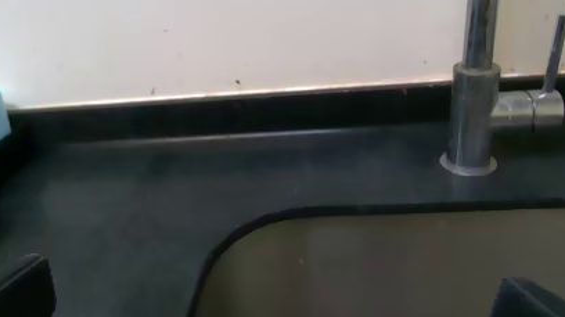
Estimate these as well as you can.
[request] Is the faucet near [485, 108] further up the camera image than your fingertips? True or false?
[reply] True.
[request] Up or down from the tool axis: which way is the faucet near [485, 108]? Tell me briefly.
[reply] Shift down.
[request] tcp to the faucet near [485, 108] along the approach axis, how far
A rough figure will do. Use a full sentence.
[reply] Along the tool axis, the faucet near [485, 108] sits beyond the tool tip by 11 in.
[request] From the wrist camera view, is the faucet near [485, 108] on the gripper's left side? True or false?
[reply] false
